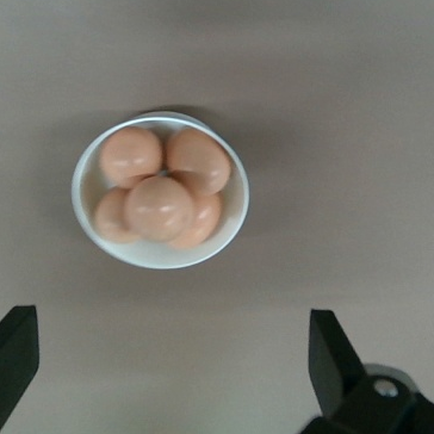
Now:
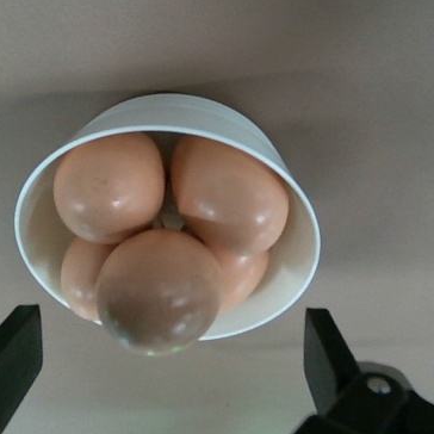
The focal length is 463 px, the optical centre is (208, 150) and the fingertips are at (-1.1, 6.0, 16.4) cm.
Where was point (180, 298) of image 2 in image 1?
[168, 206]
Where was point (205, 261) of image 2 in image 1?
[182, 192]
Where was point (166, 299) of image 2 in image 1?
[160, 207]
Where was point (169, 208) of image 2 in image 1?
[162, 172]
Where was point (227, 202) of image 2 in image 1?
[195, 161]
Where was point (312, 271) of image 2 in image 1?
[244, 213]
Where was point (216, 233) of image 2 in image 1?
[188, 177]
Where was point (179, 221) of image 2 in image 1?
[169, 173]
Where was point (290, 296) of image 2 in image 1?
[231, 232]
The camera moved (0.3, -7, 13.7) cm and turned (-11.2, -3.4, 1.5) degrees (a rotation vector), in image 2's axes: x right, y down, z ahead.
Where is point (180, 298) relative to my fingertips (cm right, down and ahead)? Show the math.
In image 1: (168, 206)
Lens distortion: small
Without the rotation = (168, 206) rotated by (11.2, 3.4, -1.5) degrees = (196, 116)
Parallax in y = 116 - 298 = -182 px
Pixels from centre = 116 - 150 = -34 px
Depth = (focal length · move down - pixels from centre · move ahead) / parallax = (463 · (-7) - (-34) · 13.7) / (-182) = (-3241 - (-465.8)) / (-182) = -2775.2 / (-182) = 15.2 cm
Right of the camera = (x - centre x) · depth / focal length = (180 - 208) · 15.2 / 463 = -0.9 cm
Down from the camera = (y - centre y) · depth / focal length = (298 - 150) · 15.2 / 463 = 4.9 cm
Offset = (right, down, depth) - fingertips = (-0.9, 4.9, 15.2) - (-1.1, 6.0, 16.4) = (0.2, -1.1, -1.2) cm
Is that point where the fingertips would close? maybe
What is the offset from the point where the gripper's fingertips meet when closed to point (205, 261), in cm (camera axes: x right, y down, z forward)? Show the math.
In image 1: (182, 192)
Lens distortion: small
Without the rotation = (182, 192) rotated by (11.2, 3.4, -1.5) degrees = (209, 101)
Parallax in y = 101 - 261 = -160 px
Pixels from centre = 101 - 150 = -49 px
Depth = (focal length · move down - pixels from centre · move ahead) / parallax = (463 · (-7) - (-49) · 13.7) / (-160) = (-3241 - (-671.3)) / (-160) = -2569.7 / (-160) = 16.1 cm
Right of the camera = (x - centre x) · depth / focal length = (205 - 208) · 16.1 / 463 = -0.1 cm
Down from the camera = (y - centre y) · depth / focal length = (261 - 150) · 16.1 / 463 = 3.9 cm
Offset = (right, down, depth) - fingertips = (-0.1, 3.9, 16.1) - (-1.1, 6.0, 16.4) = (1.0, -2.1, -0.3) cm
Is that point where the fingertips would close? no
